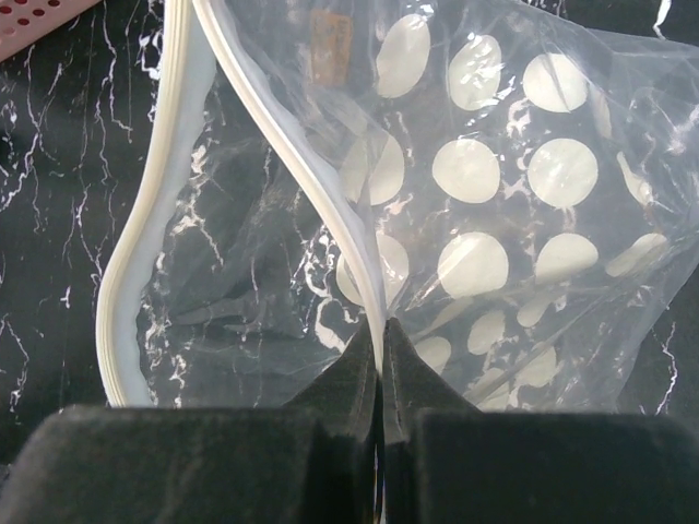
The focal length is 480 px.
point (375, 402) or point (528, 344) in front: point (375, 402)
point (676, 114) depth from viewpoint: 30 centimeters
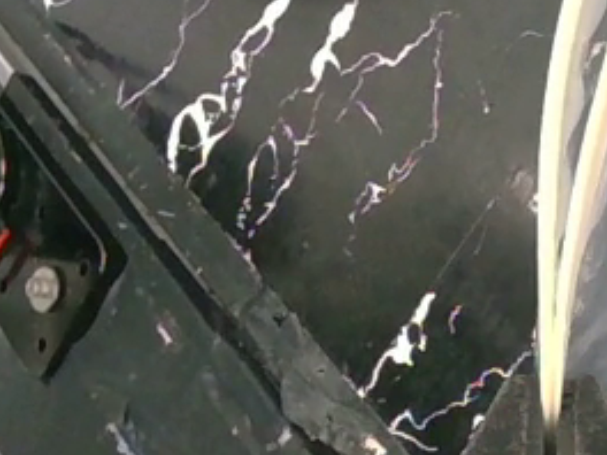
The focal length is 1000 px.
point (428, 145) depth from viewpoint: 33 centimeters
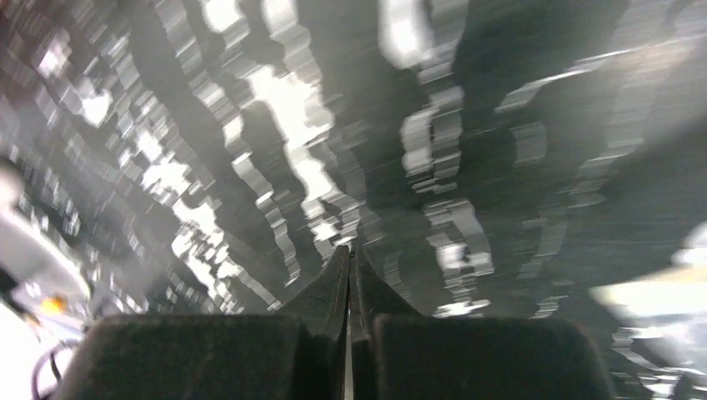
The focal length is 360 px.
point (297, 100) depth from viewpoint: 15 centimeters
